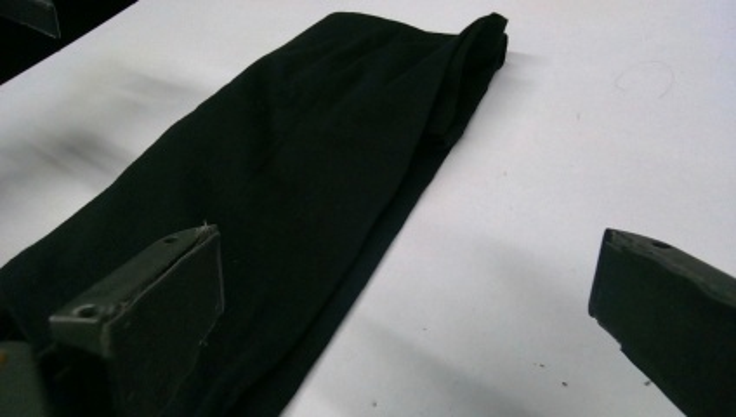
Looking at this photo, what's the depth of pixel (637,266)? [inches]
about 3.1 inches

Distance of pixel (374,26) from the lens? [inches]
about 12.1 inches

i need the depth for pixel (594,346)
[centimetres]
about 14.4 centimetres

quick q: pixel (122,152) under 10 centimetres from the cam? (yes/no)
no

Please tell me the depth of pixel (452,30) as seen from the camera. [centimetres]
about 30.6 centimetres

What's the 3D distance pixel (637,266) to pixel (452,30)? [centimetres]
about 27.7 centimetres

